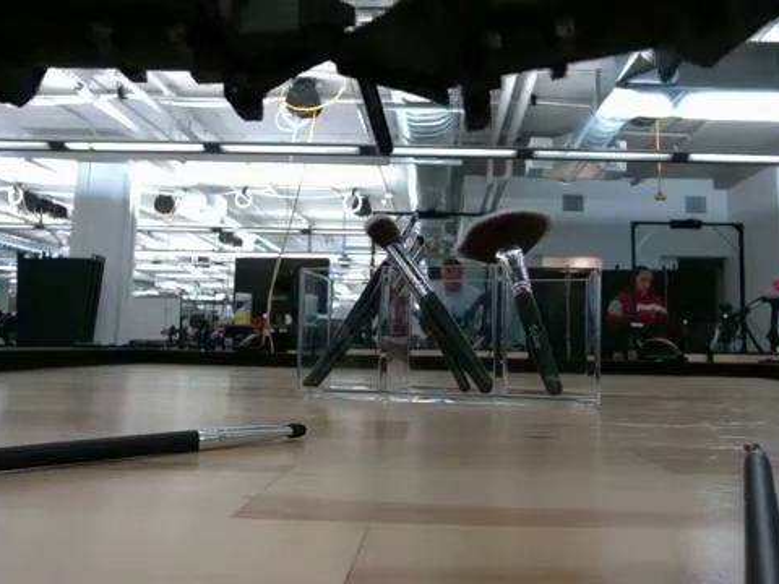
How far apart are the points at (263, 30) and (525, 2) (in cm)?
14.8
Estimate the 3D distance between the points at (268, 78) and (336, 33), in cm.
5.4
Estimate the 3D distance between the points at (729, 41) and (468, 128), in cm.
17.7
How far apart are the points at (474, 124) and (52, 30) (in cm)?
26.5
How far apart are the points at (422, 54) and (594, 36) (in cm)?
10.0
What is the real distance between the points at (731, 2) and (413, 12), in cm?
18.3
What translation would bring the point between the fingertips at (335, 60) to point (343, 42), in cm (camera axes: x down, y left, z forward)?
-0.6, -0.7, -1.1
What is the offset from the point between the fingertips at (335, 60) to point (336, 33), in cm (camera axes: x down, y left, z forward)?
-1.8, -0.1, 0.1
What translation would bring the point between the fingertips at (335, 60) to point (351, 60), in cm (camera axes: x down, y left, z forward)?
0.6, -1.3, -1.4
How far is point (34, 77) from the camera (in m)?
0.36
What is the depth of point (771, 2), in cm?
30.2
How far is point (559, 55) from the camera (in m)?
0.32
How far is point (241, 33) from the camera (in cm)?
29.2
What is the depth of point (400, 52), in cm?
31.3
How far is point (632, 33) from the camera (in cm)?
30.5
